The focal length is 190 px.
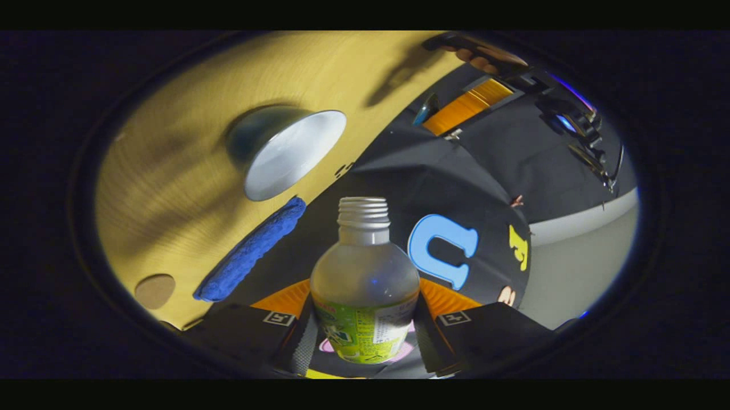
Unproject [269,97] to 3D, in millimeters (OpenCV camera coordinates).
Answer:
(-67, -88, 90)

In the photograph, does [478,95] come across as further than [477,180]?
No

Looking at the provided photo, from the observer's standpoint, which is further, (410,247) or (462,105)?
(410,247)

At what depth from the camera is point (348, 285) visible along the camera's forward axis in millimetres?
77

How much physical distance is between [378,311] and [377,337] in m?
0.031

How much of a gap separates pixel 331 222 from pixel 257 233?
308 mm

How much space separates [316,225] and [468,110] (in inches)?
20.83

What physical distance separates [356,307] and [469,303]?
64mm

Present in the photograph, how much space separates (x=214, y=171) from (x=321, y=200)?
48.4 centimetres

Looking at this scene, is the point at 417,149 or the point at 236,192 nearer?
the point at 236,192

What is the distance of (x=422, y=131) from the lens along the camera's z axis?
55.6cm

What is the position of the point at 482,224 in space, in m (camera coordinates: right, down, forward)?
(0.476, 0.066, 0.635)

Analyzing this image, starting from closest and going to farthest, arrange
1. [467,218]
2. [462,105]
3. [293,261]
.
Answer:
[462,105] → [293,261] → [467,218]

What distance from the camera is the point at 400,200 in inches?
22.92

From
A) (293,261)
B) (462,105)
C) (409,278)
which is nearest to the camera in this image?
(409,278)

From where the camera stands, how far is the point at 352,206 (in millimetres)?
91

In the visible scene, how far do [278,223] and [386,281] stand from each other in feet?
0.980

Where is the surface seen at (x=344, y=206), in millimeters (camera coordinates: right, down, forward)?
(-11, -2, 92)

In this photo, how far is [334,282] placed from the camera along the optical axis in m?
0.080

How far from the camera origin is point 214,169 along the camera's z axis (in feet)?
0.329

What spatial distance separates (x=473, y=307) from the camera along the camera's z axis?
69 mm

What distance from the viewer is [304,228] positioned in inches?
21.44

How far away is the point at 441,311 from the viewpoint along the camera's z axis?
76mm
